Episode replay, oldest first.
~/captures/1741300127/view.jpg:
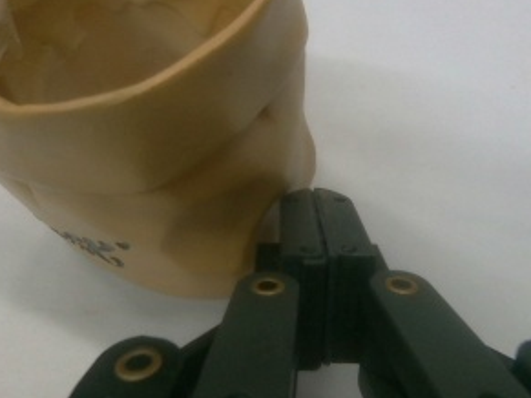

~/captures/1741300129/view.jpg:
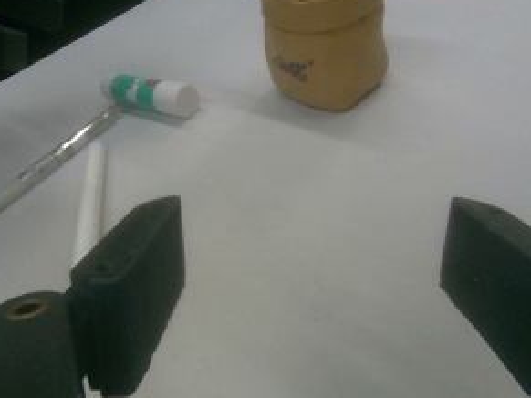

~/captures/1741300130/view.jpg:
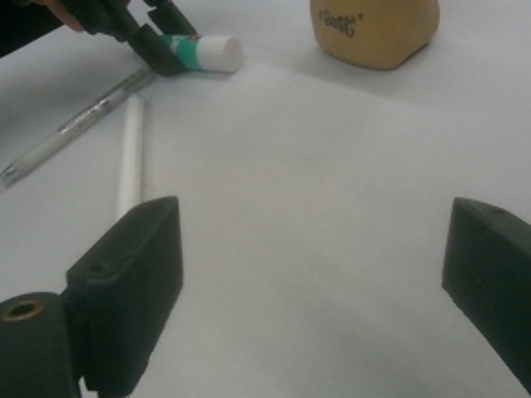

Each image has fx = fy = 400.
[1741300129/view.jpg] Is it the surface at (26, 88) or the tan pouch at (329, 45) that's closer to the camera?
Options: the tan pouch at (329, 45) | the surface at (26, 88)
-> the tan pouch at (329, 45)
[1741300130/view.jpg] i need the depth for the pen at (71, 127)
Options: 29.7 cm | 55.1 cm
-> 29.7 cm
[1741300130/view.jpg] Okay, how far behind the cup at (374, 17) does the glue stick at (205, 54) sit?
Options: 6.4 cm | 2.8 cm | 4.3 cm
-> 6.4 cm
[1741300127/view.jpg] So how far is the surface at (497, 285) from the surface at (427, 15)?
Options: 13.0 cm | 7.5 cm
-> 13.0 cm
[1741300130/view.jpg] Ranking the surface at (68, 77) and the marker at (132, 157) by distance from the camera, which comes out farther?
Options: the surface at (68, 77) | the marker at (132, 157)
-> the surface at (68, 77)
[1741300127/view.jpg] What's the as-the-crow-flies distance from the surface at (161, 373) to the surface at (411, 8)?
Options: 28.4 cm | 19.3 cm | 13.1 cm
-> 19.3 cm
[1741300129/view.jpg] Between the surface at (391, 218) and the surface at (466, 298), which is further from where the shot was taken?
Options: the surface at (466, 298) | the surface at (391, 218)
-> the surface at (391, 218)
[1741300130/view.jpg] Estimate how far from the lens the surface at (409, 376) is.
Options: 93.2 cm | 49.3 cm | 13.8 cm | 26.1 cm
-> 13.8 cm
